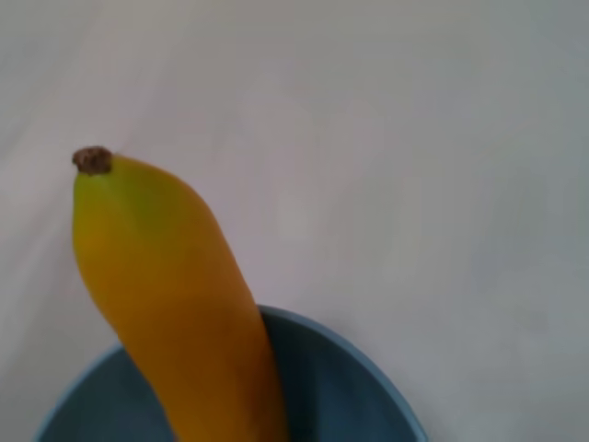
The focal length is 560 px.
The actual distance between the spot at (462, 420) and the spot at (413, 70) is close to 178 millimeters.
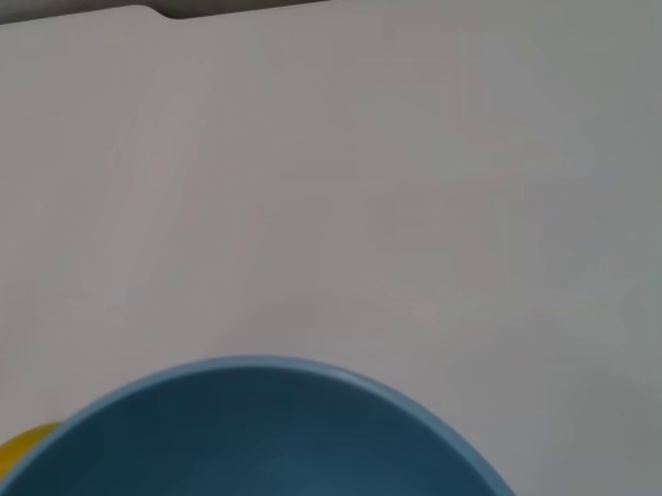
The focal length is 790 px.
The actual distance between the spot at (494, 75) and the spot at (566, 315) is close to 154 millimeters.
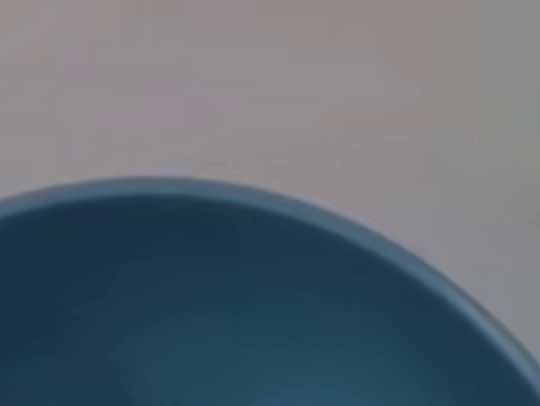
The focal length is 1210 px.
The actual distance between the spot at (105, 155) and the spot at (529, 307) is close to 91 millimeters.
